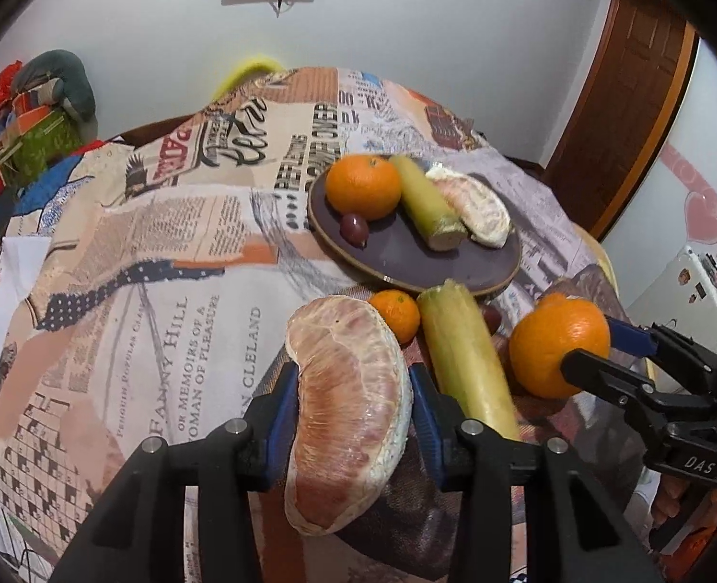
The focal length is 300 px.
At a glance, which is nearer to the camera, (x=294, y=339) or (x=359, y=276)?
(x=294, y=339)

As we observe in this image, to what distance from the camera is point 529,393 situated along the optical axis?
156mm

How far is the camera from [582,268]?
293 millimetres

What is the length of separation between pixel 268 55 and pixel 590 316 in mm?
1509

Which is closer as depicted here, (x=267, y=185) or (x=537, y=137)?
(x=267, y=185)

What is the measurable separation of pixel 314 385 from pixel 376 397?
0.025 meters

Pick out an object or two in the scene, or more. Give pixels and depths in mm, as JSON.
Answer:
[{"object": "pomelo wedge", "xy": [348, 414], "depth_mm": 97}, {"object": "plate", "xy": [403, 261], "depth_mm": 223}]

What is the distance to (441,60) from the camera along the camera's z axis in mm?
1196

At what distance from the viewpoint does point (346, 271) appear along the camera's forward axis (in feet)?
0.682

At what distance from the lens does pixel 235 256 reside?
0.192 m

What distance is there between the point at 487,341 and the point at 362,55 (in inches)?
60.51

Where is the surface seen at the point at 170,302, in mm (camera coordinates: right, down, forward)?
(-115, 6, 154)

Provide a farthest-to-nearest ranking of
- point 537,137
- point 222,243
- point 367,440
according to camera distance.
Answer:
point 537,137 > point 222,243 > point 367,440

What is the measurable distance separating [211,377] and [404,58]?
164.8 centimetres

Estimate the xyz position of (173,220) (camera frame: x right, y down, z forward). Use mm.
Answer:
(-152, -59, 203)

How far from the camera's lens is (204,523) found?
0.133ft

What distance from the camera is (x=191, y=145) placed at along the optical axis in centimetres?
31.4

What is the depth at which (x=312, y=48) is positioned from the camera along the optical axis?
102.5cm
